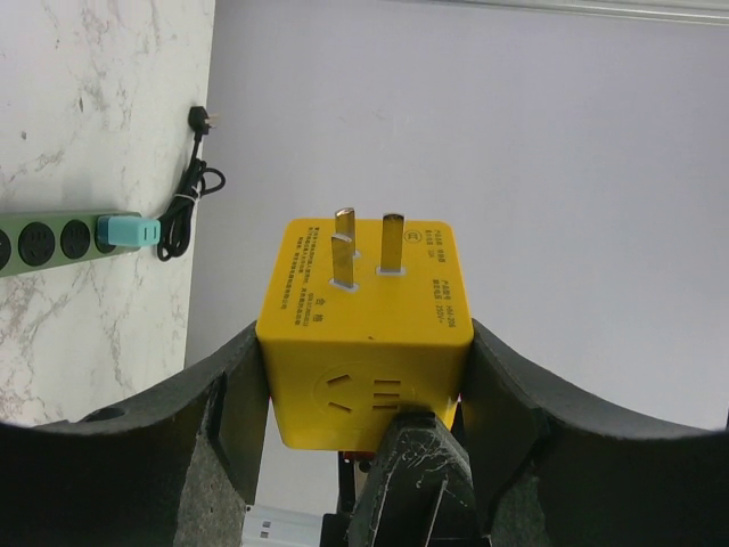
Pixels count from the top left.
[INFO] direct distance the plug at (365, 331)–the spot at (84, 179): 18.2 in
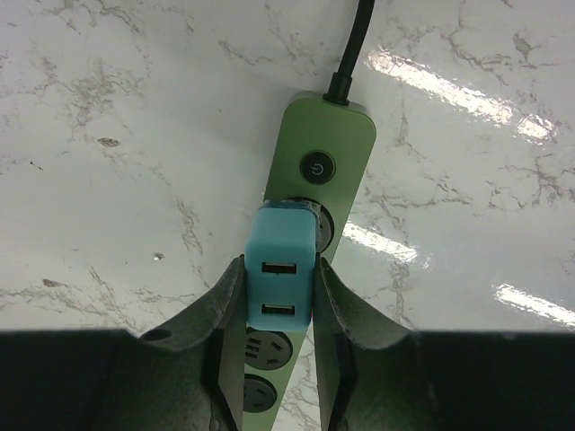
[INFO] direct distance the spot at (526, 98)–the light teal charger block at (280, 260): 6.0 in
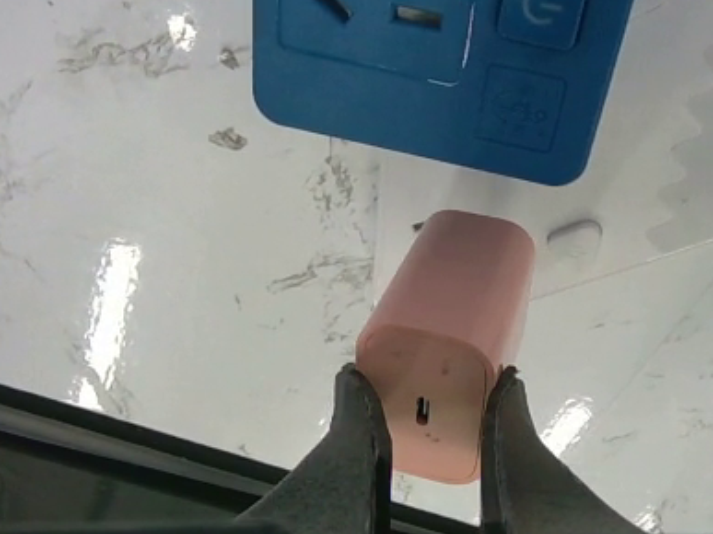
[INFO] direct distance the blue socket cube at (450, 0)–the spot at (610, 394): 8.0 in
